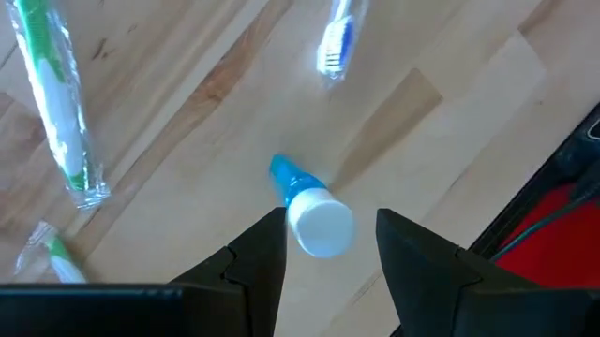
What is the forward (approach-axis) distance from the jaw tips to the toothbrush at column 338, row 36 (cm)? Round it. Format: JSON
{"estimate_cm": 12}
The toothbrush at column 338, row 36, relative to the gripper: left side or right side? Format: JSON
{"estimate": "right"}
